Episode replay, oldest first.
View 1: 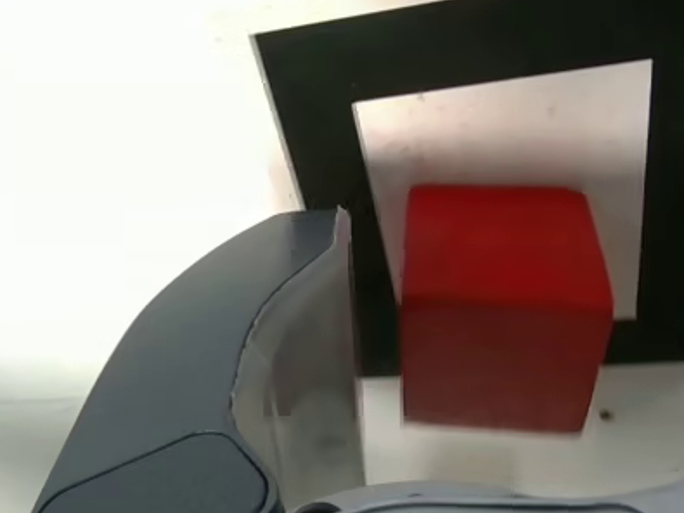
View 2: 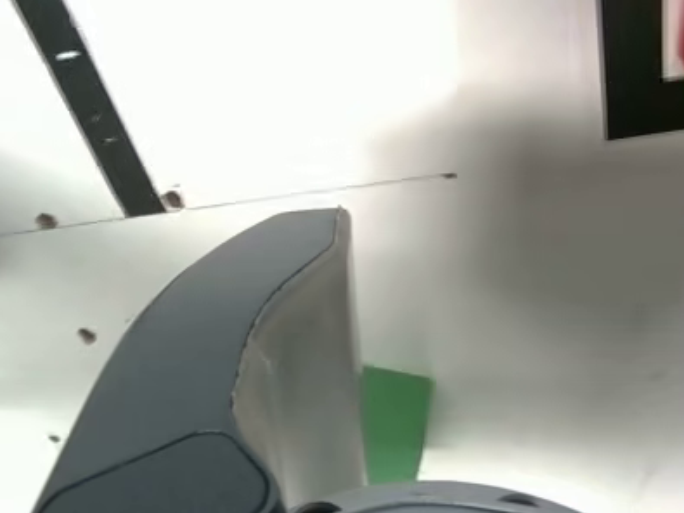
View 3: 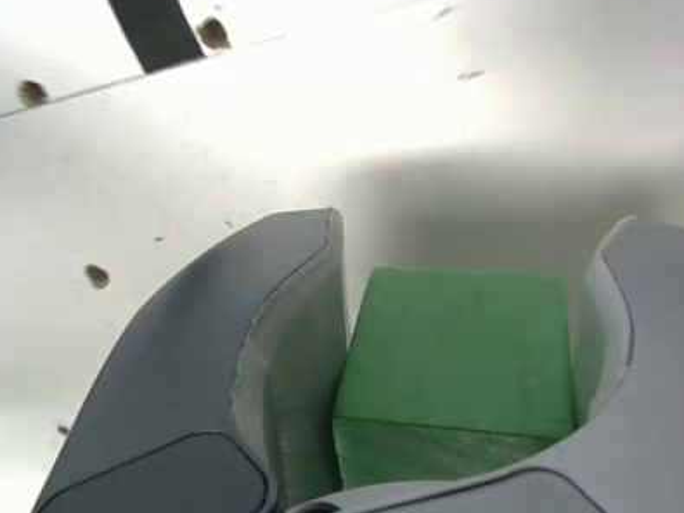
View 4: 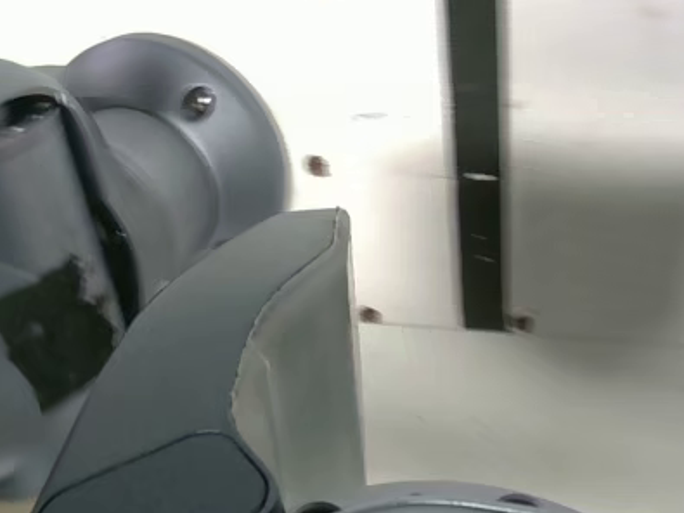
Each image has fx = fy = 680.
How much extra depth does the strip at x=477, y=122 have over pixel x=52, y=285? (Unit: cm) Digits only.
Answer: 5.8
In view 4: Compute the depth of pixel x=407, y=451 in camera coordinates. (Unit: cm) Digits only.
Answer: 32.7
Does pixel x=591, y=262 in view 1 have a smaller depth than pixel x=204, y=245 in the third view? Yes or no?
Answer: yes
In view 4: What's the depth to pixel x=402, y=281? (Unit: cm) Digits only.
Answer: 27.9
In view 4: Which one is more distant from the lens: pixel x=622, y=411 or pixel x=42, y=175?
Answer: pixel x=622, y=411
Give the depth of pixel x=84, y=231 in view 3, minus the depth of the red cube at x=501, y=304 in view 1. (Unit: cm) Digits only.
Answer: 10.3
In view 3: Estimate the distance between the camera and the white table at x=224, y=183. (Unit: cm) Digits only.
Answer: 20.6
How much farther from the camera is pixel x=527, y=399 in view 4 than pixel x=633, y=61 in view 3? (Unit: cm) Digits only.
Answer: 13.2
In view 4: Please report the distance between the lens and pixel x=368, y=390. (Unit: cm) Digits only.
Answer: 31.6
